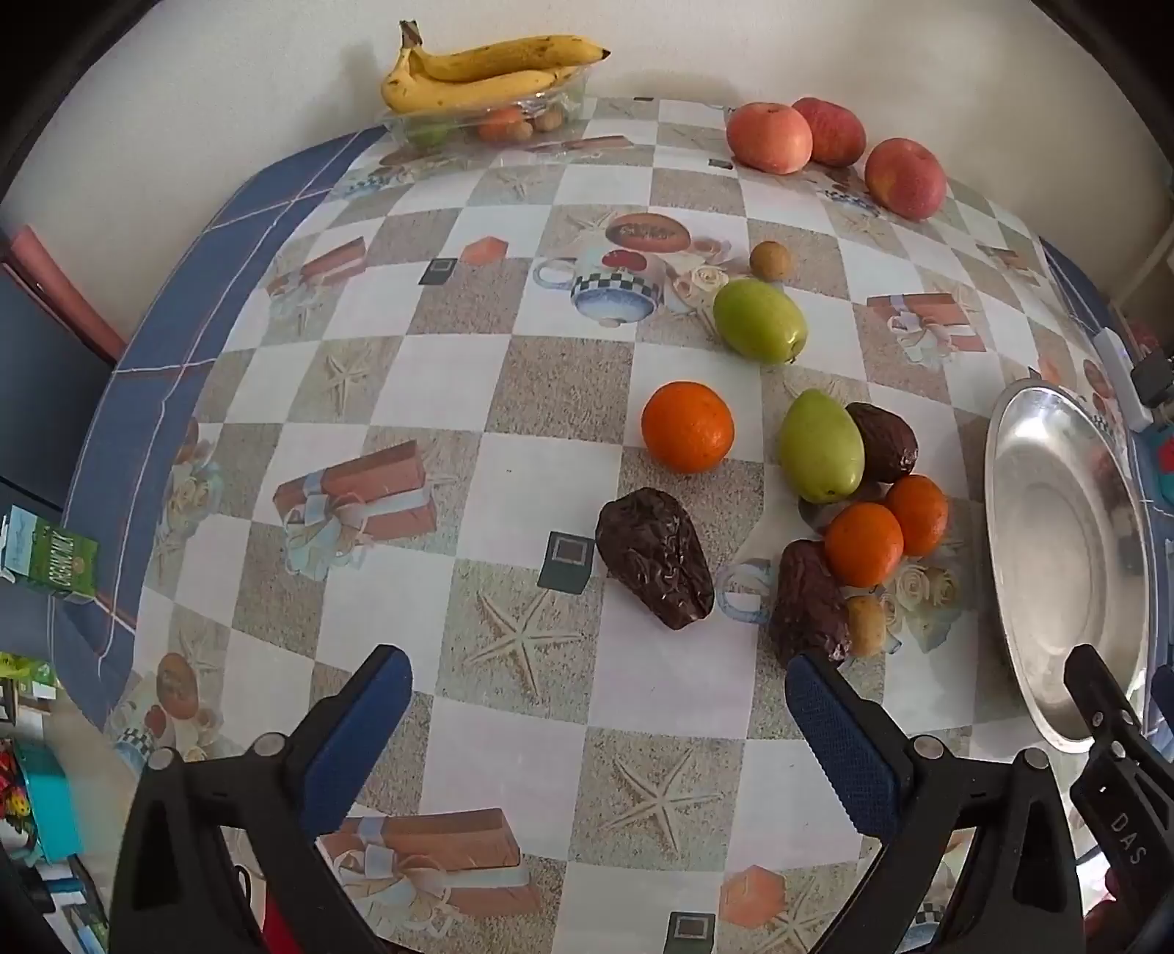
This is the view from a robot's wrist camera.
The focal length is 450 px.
1. Does hugging the right side of the frame give more or less clearance from the small tan round fruit located at 866,614 than hugging the left side?
A. less B. more
A.
2. From the camera's view, which side of the small tan round fruit located at 866,614 should I push, left or right, to slide it away from the orange located at 687,425?
A. left B. right
A.
3. Suppose a fan blew on the green fruit located at 821,448 from the side that faces away from the centre of the picture. Which way would it get pushed, right or left?
A. right B. left
B.
